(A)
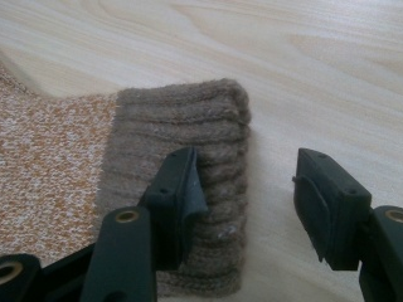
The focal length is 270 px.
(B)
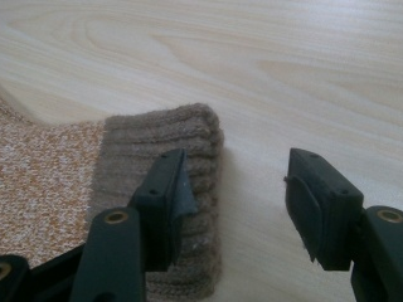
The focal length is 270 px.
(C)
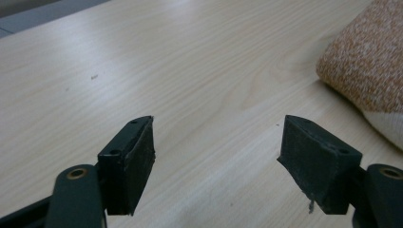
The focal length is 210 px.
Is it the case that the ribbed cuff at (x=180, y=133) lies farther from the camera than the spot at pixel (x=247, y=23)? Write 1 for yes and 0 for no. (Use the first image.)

0

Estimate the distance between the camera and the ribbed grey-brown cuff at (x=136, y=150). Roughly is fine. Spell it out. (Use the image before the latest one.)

twelve centimetres

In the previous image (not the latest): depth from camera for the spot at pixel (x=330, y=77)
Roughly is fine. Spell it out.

sixteen centimetres

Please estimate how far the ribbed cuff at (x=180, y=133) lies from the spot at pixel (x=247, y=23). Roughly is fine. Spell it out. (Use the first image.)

ten centimetres

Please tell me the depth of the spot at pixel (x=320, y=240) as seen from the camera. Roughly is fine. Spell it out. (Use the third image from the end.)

seven centimetres

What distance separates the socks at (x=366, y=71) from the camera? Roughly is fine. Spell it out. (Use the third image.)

seventeen centimetres

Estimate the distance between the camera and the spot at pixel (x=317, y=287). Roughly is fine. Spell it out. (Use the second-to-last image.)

twelve centimetres

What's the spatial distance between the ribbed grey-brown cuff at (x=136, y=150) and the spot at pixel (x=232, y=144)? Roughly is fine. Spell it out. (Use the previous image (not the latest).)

six centimetres

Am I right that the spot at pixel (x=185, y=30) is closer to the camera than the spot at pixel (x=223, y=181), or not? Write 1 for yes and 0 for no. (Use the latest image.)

0

